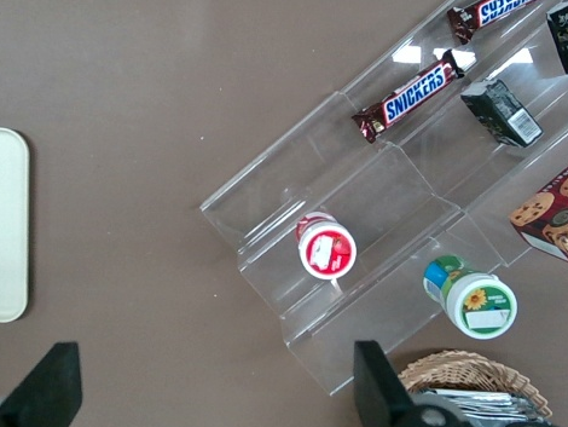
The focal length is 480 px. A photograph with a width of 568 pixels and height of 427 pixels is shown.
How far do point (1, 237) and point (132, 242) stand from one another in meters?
0.170

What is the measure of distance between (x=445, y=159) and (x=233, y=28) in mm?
307

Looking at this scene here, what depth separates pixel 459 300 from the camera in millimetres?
393

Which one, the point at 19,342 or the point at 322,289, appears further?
the point at 19,342

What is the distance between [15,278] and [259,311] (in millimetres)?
325

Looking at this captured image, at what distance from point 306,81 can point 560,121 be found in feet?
0.994

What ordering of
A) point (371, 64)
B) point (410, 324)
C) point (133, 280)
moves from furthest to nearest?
point (133, 280) → point (371, 64) → point (410, 324)

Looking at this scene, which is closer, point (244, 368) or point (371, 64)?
point (371, 64)

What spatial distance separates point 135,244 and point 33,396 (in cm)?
52.3

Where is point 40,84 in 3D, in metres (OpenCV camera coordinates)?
(-0.305, -0.162, 0.575)

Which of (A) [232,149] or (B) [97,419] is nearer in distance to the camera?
(A) [232,149]

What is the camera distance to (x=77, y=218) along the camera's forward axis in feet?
1.998

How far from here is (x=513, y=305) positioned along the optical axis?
1.292 ft

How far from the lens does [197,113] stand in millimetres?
590

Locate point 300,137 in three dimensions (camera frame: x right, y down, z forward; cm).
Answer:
(2.0, -9.5, 59.8)

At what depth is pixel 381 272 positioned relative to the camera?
0.539m

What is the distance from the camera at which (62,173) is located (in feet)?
1.961

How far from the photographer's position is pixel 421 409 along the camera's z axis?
109 mm

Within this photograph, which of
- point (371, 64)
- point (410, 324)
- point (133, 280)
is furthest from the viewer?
point (133, 280)

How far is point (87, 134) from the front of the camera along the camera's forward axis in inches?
23.20

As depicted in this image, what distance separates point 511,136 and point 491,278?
195mm

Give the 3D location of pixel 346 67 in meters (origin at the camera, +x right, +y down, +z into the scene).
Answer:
(0.077, -0.181, 0.587)

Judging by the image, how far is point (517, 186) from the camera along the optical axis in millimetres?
563
